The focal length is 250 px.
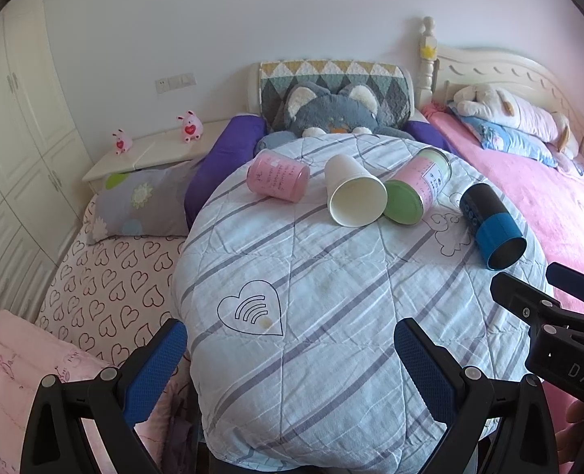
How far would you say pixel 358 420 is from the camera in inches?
6.28

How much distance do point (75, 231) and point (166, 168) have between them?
39.87 inches

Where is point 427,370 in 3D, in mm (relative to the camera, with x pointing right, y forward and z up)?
(50, 72, -49)

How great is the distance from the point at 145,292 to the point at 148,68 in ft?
3.981

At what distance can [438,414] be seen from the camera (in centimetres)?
5.8

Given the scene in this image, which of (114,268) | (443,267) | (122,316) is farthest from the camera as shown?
(114,268)

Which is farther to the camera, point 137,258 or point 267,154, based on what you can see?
point 137,258

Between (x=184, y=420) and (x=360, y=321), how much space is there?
0.557 m

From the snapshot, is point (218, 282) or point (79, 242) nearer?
point (218, 282)

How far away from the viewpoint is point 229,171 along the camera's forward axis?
0.709 m

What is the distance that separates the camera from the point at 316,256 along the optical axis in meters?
0.280

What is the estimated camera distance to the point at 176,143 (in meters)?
1.138

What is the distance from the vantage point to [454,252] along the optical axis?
10.64 inches

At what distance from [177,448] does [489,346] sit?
0.659 m

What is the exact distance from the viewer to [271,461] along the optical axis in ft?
0.722

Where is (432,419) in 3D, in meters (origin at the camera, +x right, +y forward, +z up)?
(0.123, 0.147, -0.156)

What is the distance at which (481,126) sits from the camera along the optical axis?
2.587ft

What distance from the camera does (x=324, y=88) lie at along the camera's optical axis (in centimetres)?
91.3

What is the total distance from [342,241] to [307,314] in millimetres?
103

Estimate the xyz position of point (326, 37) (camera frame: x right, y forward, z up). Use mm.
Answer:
(166, 902, 951)

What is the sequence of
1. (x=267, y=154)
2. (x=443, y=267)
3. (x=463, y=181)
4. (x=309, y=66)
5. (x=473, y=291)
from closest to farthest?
(x=473, y=291) < (x=443, y=267) < (x=267, y=154) < (x=463, y=181) < (x=309, y=66)

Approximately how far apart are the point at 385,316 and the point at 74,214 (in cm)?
196.4
